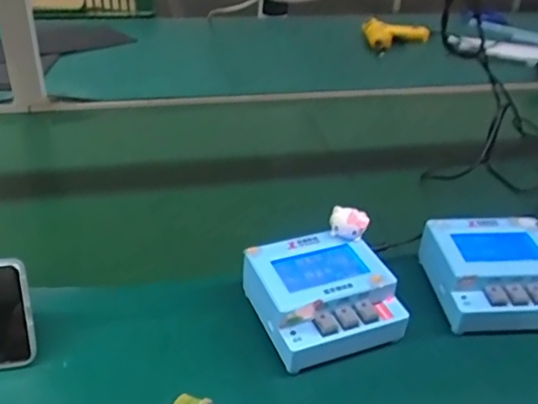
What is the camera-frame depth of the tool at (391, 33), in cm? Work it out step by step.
Edges: (361, 28), (429, 39)
Real size parallel to the image plane: about 13.9 cm
Size in the image = sqrt((429 - 361)^2 + (39 - 28)^2) = 69 px
Focal length: about 560 px
Distance from the camera = focal length * real size / size in the image = 560 * 13.9 / 69 = 112.8 cm
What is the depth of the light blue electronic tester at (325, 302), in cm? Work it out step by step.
Edges: (258, 318), (394, 275)
Real size parallel to the image plane: about 11.3 cm
Size in the image = sqrt((394 - 258)^2 + (318 - 275)^2) = 143 px
Distance from the camera = focal length * real size / size in the image = 560 * 11.3 / 143 = 44.3 cm
